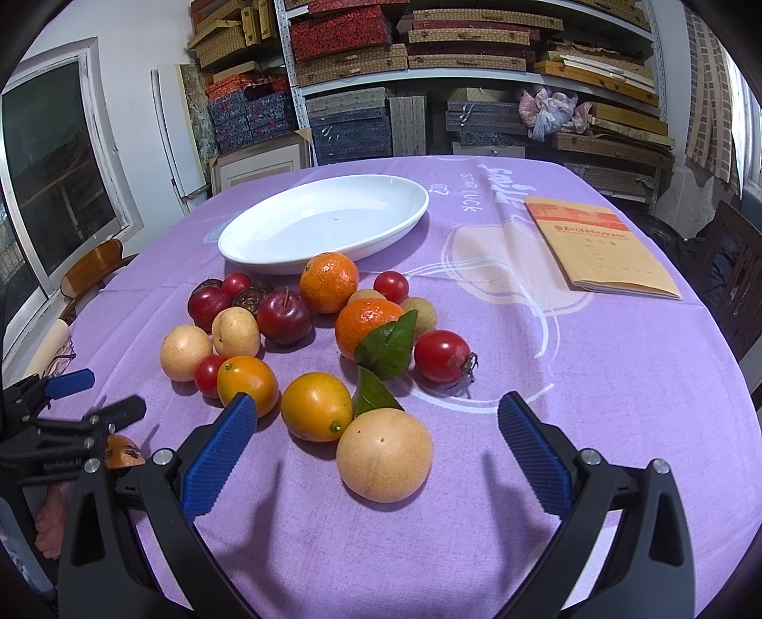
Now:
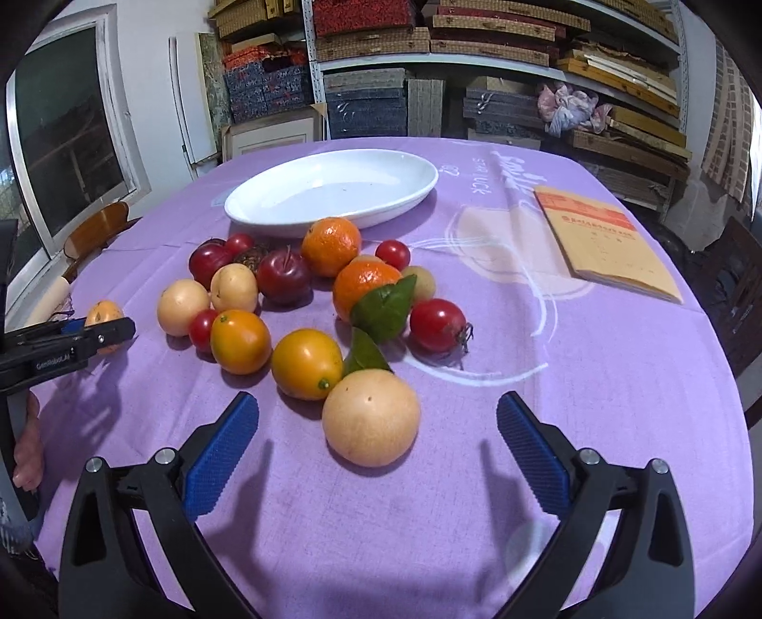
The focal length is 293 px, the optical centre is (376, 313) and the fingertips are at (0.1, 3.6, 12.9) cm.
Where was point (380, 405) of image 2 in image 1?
[393, 445]
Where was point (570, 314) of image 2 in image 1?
[571, 328]
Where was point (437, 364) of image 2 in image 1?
[445, 394]
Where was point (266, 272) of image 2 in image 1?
[266, 314]
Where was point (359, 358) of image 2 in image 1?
[367, 397]
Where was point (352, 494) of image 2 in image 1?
[372, 529]
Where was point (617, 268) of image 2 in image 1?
[614, 273]
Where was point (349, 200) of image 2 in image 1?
[343, 232]
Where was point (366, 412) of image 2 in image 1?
[380, 453]
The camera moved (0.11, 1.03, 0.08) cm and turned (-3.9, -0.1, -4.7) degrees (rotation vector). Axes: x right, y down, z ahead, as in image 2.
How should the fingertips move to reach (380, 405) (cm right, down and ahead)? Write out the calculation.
Match in image 1: (393, 445)
Lens distortion: too large to triangulate
Depth ≈ 11.8 cm
Right of the camera ≈ 0.2 cm
Down from the camera ≈ 3.9 cm
From the fingertips = (right, down, depth) - fingertips = (0.2, 3.9, 11.8) - (0.1, 3.6, 12.9) = (0.1, 0.3, -1.1) cm
Would the fingertips close on that exact spot? yes
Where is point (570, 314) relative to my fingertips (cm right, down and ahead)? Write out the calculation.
Match in image 1: (571, 328)
Lens distortion: too large to triangulate
Depth ≈ 18.5 cm
Right of the camera ≈ 14.5 cm
Down from the camera ≈ 0.1 cm
From the fingertips = (right, down, depth) - fingertips = (14.5, 0.1, 18.5) - (0.1, 3.6, 12.9) = (14.4, -3.5, 5.6) cm
Would the fingertips close on that exact spot? no
